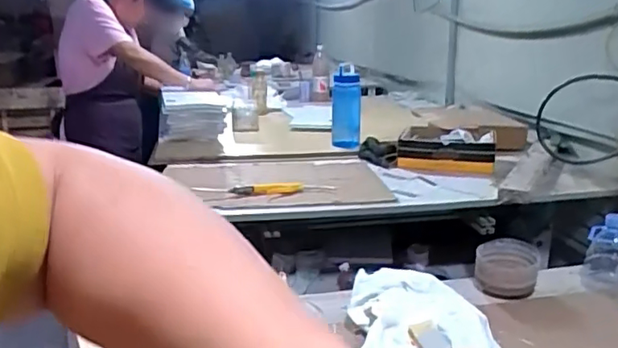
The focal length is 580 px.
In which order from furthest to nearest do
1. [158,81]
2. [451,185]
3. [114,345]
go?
[158,81]
[451,185]
[114,345]

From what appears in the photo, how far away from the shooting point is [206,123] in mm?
2403

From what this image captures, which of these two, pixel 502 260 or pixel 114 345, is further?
pixel 502 260

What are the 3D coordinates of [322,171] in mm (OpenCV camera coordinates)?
(49, -9, 2076)

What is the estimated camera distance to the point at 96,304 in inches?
9.11

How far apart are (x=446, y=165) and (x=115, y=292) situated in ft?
5.733

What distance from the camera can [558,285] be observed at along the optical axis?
102.2 cm

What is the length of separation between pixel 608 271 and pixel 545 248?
102.2cm

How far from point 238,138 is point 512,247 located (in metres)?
1.882

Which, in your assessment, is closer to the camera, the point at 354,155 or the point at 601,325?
the point at 601,325

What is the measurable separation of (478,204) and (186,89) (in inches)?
63.28

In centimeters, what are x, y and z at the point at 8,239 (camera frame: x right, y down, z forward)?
(-11.1, 2.4, 21.9)

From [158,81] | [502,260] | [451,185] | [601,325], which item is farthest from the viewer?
[158,81]

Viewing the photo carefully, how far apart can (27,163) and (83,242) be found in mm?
41

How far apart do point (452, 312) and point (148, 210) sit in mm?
659

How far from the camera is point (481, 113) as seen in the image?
265.6 cm

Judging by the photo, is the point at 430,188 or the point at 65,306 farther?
the point at 430,188

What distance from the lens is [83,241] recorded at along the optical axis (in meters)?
0.235

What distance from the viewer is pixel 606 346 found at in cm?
79.7

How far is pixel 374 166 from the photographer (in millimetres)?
2019

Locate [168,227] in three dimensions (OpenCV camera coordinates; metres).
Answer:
(-0.055, 0.021, 0.230)

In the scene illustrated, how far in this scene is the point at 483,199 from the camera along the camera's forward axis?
1.631m

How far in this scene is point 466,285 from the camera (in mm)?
1020
